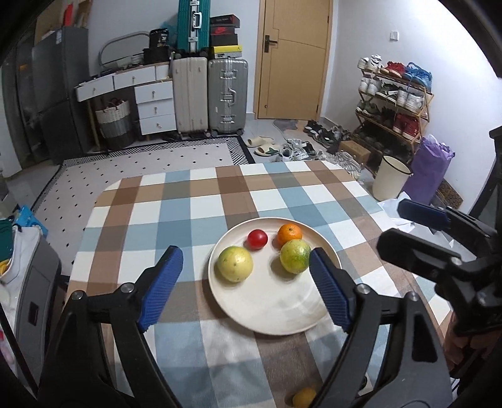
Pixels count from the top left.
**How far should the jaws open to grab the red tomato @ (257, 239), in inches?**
About 1.5 inches

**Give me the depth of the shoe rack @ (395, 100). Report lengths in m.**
About 1.163 metres

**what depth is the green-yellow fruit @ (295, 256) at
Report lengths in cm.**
About 29.7 centimetres

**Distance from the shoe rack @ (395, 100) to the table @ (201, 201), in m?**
About 1.816 metres

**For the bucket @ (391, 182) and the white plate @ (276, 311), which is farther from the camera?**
The bucket

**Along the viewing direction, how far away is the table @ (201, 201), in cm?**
About 47.1 centimetres

